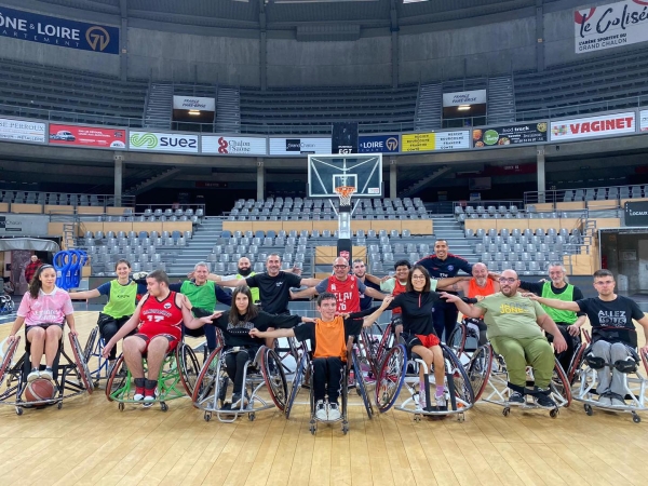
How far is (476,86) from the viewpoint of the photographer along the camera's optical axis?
2122 centimetres

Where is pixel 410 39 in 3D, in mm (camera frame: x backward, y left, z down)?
(-22625, -4294, -10056)

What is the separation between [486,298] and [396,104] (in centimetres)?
1926

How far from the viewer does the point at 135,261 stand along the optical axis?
47.5 feet

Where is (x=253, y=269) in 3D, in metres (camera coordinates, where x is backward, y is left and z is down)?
(-13.45, 2.08, 0.78)

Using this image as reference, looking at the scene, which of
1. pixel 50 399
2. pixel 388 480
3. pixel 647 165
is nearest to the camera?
pixel 388 480

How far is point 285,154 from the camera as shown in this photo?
19547mm

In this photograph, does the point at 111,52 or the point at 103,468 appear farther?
the point at 111,52

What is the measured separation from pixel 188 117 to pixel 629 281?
19.6 meters

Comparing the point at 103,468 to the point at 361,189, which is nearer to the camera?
the point at 103,468

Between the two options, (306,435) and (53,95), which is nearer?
(306,435)

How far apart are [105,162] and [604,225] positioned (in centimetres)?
1954

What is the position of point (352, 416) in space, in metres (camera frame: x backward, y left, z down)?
(-4.05, -0.25, 1.53)

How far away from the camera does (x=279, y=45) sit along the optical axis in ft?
75.9

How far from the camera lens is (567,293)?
4793mm

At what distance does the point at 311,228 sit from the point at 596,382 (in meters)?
12.5

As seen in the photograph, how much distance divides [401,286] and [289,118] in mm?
18603

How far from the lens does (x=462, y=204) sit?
21.0 meters

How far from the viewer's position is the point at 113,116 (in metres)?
20.3

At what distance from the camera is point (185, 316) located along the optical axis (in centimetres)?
435

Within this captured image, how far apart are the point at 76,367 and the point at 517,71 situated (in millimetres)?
22569

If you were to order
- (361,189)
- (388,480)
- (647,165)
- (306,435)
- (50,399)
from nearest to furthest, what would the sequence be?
(388,480), (306,435), (50,399), (361,189), (647,165)

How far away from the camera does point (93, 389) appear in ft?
15.9
